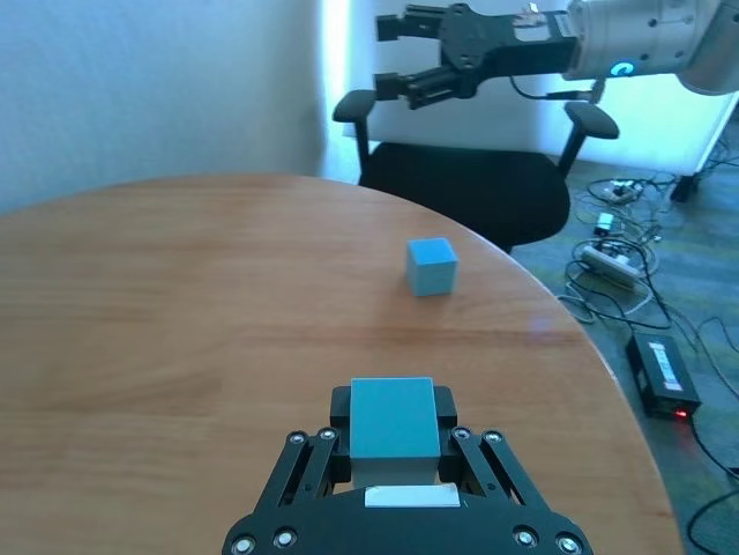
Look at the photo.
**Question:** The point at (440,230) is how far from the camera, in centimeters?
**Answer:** 41

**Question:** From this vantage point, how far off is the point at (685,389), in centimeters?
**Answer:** 110

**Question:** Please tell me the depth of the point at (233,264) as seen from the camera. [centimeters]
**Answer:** 37

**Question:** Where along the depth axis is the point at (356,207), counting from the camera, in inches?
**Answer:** 17

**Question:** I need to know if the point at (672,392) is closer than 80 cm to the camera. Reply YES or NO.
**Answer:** NO

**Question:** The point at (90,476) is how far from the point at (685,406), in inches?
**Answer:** 50

